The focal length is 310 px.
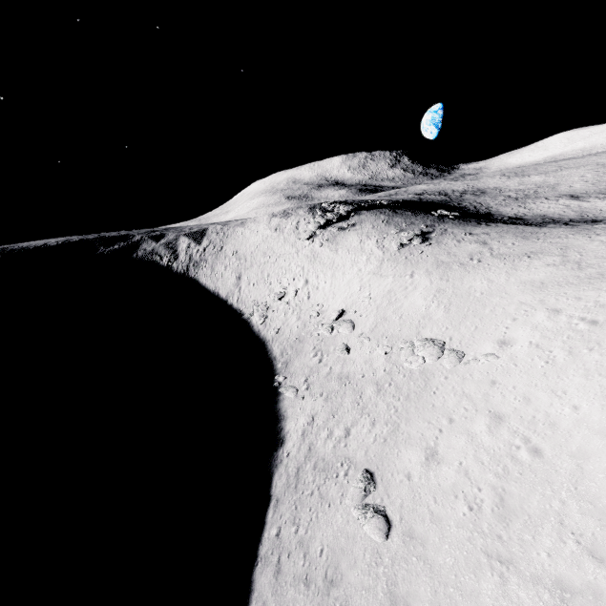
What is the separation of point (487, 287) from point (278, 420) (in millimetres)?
18140

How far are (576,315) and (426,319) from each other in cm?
899

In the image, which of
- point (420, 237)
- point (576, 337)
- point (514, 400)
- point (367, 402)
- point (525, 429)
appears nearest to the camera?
point (525, 429)

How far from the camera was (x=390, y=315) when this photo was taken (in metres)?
26.4

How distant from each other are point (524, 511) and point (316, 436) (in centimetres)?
1052

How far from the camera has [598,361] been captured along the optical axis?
42.2 feet

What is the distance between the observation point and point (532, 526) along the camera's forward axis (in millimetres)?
9154

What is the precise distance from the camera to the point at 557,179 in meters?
60.2

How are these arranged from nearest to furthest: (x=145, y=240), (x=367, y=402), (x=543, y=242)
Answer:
1. (x=367, y=402)
2. (x=543, y=242)
3. (x=145, y=240)

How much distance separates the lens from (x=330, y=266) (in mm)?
36656

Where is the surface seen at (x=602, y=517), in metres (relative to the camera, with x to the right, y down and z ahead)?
(8.20, 5.87, 8.34)

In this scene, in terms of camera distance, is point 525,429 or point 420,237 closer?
point 525,429

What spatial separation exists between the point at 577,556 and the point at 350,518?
7.04 metres

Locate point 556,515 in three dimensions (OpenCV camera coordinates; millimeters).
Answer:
(7533, 6311, 9044)

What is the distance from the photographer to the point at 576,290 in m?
17.9

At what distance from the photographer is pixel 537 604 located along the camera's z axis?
7.49m

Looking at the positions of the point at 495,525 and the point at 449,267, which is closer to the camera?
the point at 495,525

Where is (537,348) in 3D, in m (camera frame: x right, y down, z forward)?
(11.99, 2.33, 15.58)

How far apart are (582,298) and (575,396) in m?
7.87

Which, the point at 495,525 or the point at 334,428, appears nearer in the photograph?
the point at 495,525

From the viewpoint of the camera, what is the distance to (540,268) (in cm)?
2187

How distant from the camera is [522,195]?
55.6 m

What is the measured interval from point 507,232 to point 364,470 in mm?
28757
